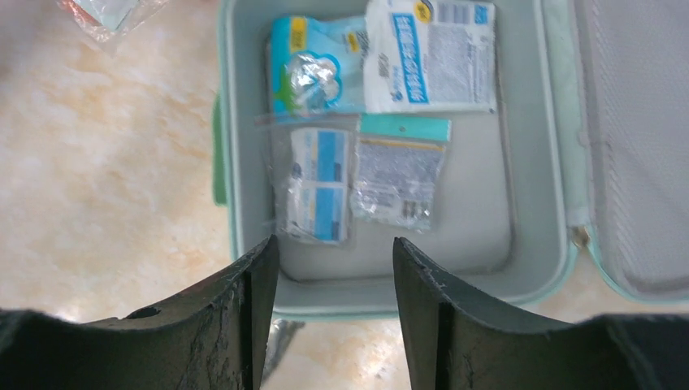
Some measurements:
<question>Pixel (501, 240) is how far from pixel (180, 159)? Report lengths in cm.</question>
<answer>~30.5 cm</answer>
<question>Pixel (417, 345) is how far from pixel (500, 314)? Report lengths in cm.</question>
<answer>~3.9 cm</answer>
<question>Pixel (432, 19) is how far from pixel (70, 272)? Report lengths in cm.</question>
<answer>~41.0 cm</answer>
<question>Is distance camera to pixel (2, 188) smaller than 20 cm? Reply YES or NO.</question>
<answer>NO</answer>
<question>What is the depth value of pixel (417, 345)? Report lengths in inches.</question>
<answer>~4.1 in</answer>
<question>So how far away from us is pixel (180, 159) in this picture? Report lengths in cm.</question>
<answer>~33.8 cm</answer>
